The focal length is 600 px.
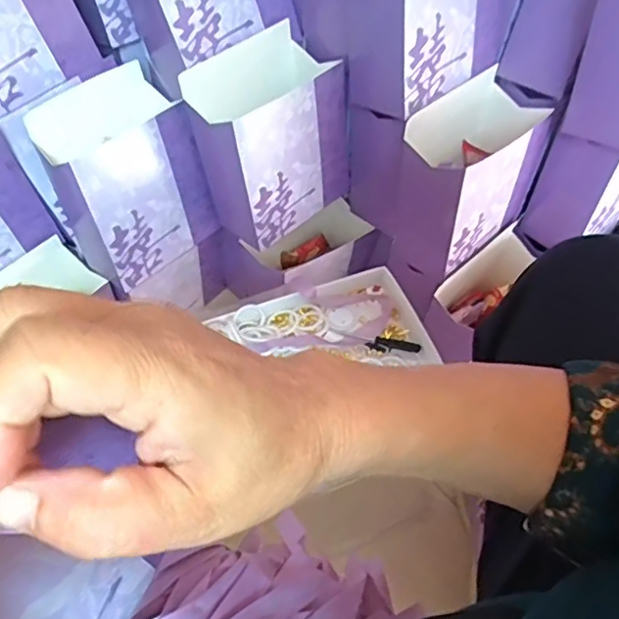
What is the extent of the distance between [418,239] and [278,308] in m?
0.158

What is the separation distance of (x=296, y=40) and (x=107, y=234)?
0.824ft

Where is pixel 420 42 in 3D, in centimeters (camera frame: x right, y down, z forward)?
(8.5, -20.5, 46.0)

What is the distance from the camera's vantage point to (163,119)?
0.541 meters

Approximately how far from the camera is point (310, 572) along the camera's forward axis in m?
0.385

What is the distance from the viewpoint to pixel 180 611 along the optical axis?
292mm

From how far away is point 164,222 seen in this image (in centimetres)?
60.2

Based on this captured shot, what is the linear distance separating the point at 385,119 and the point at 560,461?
0.359 m

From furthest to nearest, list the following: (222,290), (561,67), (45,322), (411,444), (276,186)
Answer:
(222,290), (276,186), (561,67), (411,444), (45,322)

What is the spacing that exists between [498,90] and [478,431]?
38.0cm

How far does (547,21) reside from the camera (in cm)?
45.2

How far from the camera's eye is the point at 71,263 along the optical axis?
0.652 meters

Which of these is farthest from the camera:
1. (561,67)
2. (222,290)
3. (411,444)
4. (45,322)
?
(222,290)

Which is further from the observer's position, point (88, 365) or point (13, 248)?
point (13, 248)

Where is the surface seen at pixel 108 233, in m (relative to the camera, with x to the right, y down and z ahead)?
(-0.190, -0.071, 0.565)

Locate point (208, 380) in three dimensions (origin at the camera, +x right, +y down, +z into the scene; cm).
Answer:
(-2.8, 1.9, 16.3)

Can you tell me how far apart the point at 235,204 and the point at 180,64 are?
13.9 centimetres

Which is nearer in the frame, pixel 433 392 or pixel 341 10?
pixel 433 392

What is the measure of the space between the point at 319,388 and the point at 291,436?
0.030 m

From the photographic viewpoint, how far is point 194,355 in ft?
0.539

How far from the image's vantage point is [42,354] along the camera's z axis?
0.450 feet

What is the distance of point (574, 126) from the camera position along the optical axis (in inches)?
19.11
